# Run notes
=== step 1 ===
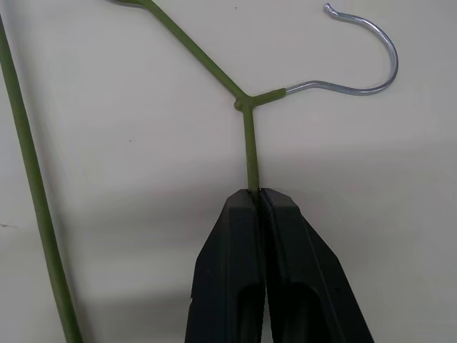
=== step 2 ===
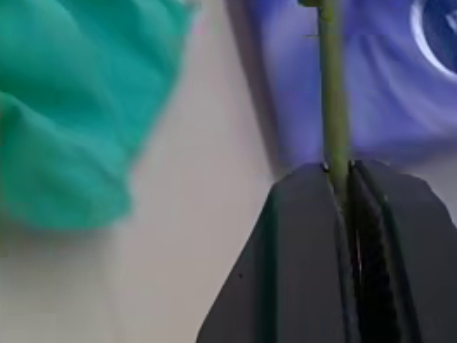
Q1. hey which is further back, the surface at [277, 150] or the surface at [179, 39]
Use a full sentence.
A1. Out of the surface at [277, 150] and the surface at [179, 39], the one further from the camera is the surface at [277, 150].

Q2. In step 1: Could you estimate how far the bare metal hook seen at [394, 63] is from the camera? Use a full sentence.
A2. The bare metal hook seen at [394, 63] appears at a camera distance of 0.118 meters.

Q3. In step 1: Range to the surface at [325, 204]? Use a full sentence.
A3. The distance between the lens and the surface at [325, 204] is 0.104 meters.

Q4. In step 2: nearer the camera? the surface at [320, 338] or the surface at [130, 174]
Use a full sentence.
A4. Comparing the surface at [320, 338] and the surface at [130, 174], the smaller distance from the camera belongs to the surface at [320, 338].

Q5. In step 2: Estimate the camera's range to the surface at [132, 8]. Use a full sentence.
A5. The estimated depth of the surface at [132, 8] from the camera is 0.389 meters.

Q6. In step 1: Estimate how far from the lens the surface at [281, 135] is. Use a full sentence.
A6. The distance from the camera to the surface at [281, 135] comes out to 0.106 meters.

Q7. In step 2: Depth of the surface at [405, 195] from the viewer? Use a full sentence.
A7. The camera depth at the surface at [405, 195] is 0.082 meters.

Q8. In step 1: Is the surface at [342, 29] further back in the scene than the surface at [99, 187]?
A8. Yes

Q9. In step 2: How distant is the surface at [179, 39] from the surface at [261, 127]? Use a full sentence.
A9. The surface at [261, 127] and the surface at [179, 39] are 0.134 meters apart.

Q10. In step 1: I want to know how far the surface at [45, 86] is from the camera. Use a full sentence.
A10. The camera depth at the surface at [45, 86] is 0.102 meters.

